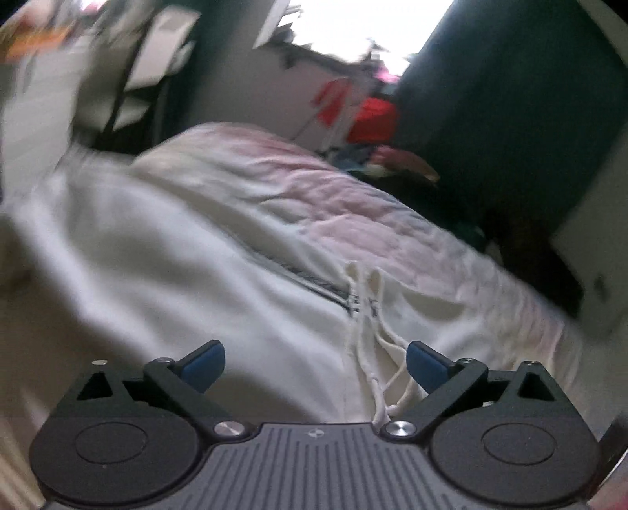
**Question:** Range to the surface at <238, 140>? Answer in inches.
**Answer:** 22.5 in.

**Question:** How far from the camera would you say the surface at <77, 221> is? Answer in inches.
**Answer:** 8.3 in.

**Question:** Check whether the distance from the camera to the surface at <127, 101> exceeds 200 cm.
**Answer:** No.

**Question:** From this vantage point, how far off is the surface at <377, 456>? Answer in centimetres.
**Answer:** 5.2 cm.

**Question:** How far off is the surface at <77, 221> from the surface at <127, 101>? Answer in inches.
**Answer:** 52.3 in.

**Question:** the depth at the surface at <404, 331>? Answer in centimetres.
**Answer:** 37.5 cm.

